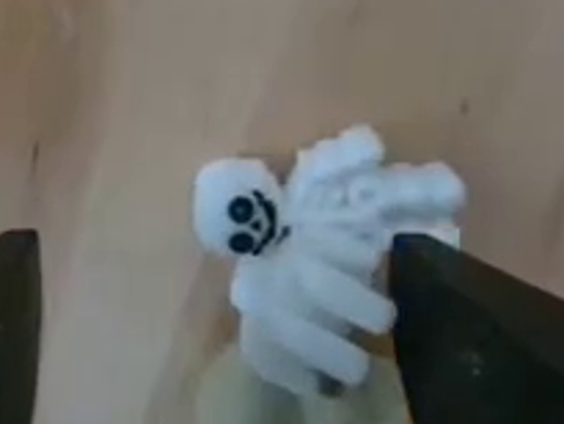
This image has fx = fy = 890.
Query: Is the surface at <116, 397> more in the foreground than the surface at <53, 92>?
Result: nope
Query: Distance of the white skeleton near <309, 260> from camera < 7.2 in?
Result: yep
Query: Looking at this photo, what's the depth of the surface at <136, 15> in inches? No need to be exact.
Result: 5
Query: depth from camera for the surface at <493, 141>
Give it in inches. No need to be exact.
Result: 5
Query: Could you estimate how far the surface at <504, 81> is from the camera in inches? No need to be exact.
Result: 5
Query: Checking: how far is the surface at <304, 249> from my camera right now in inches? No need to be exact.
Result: 5
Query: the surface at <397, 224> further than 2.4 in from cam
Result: yep
